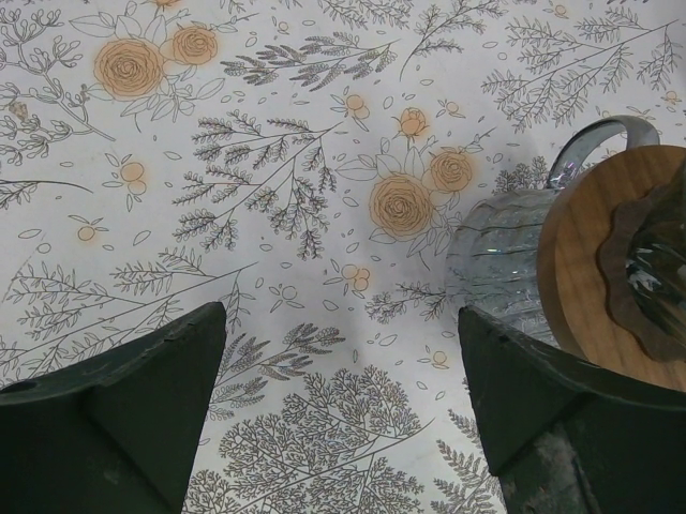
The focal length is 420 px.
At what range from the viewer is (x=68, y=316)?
221 mm

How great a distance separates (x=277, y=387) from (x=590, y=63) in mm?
301

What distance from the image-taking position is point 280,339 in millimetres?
233

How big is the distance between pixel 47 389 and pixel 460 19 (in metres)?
0.310

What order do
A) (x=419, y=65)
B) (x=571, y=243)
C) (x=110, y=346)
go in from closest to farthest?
1. (x=571, y=243)
2. (x=110, y=346)
3. (x=419, y=65)

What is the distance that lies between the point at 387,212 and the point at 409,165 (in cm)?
3.4

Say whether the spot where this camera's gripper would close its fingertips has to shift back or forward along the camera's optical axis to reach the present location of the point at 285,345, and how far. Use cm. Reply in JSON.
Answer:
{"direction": "forward", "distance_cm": 8.3}

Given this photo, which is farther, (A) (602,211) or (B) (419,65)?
(B) (419,65)

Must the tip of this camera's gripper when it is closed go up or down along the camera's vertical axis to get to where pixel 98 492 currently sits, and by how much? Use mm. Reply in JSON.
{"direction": "down", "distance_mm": 23}

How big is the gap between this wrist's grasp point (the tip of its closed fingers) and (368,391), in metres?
0.102

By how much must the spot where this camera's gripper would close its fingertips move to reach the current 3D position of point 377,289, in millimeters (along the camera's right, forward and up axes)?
(21, 95, 3)

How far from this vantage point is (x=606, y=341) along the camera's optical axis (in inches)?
5.63

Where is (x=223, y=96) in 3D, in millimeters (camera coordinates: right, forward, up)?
(-73, 252, 99)

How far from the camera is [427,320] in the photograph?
9.65 inches

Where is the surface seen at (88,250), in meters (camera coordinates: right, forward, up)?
(-0.141, 0.228, 0.006)

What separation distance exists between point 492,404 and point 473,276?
0.110 meters

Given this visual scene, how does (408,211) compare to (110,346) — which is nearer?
(110,346)

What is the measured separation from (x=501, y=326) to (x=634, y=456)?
2.39 inches

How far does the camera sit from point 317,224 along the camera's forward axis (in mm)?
246

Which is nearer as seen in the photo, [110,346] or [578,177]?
[578,177]

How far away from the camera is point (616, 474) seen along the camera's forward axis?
6.4cm

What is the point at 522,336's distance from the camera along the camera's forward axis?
0.110 m

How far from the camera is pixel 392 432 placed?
0.232 m

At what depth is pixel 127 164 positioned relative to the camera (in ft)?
0.780

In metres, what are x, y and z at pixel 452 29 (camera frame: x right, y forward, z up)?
(0.073, 0.280, 0.157)

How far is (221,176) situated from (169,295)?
0.074m

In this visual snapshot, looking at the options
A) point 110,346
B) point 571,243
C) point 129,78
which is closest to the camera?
point 571,243
